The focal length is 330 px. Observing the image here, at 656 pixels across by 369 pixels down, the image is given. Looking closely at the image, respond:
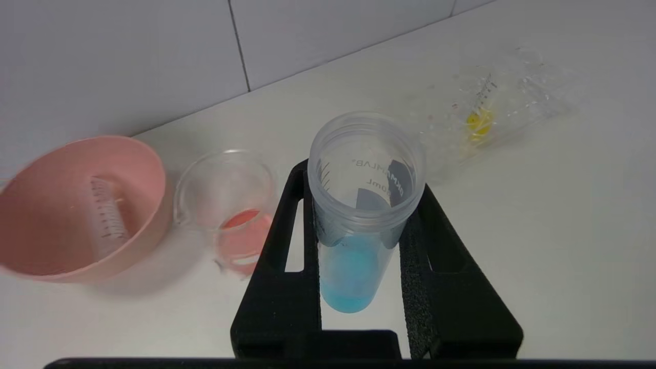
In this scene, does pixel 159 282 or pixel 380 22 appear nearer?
pixel 159 282

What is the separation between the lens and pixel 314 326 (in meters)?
0.068

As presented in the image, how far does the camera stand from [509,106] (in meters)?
0.467

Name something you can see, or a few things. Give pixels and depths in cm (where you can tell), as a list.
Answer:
- clear beaker [225,190]
- pink bowl [148,168]: 34.2 cm
- clear graduated tube [108,214]

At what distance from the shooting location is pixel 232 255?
0.319m

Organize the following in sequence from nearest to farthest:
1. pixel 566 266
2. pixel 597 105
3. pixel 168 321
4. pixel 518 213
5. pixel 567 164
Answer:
1. pixel 168 321
2. pixel 566 266
3. pixel 518 213
4. pixel 567 164
5. pixel 597 105

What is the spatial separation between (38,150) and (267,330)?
45.9cm

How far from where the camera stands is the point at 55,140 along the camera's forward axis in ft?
1.265

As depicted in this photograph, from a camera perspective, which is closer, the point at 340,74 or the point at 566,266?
the point at 566,266

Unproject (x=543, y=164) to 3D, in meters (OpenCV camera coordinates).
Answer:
(0.277, -0.023, 0.415)

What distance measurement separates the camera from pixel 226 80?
1.482 feet

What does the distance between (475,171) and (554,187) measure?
9.4 cm

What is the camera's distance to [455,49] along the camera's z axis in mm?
543

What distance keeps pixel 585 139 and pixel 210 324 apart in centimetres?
51.1

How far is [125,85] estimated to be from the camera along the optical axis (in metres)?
0.382

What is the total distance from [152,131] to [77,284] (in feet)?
0.675

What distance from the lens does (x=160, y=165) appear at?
12.25 inches

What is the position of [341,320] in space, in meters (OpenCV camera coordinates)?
(0.016, 0.129, 0.307)
